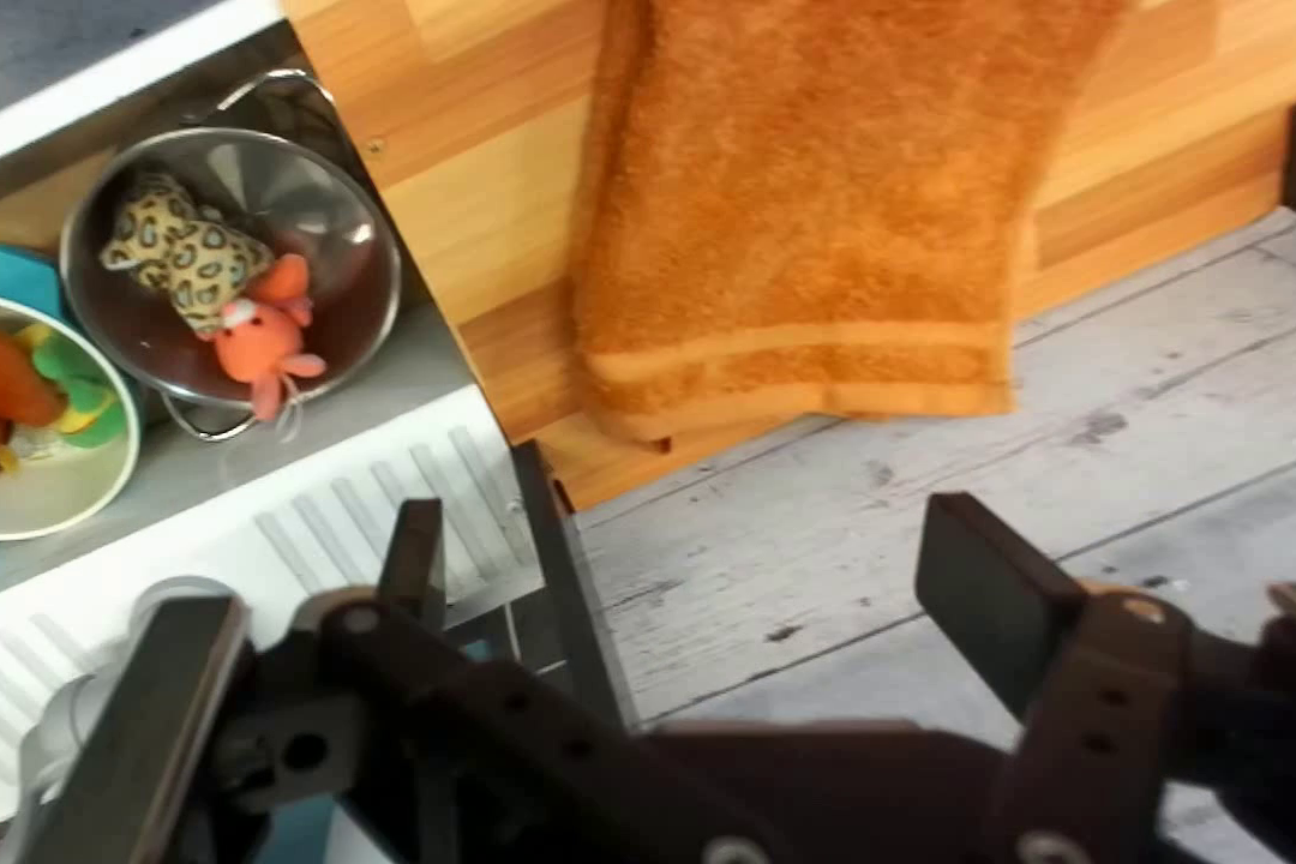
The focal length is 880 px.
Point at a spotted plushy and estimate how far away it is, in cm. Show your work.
Pixel: (191, 252)
Opposite edges: (155, 293), (217, 209)
Span in pixels = √((217 − 155)² + (293 − 209)²) = 104 px
True span ≈ 4.5 cm
Depth = focal length × true span ÷ span in pixels = 880 × 4.5 ÷ 104 = 38.1 cm
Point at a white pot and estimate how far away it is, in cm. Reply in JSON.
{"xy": [59, 485], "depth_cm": 40.8}
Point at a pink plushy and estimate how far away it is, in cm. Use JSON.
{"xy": [258, 345], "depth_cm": 38.4}
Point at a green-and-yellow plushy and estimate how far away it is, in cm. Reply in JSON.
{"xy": [81, 384], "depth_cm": 38.7}
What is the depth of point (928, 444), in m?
0.35
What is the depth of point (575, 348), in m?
0.35
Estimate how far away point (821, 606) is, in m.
0.32
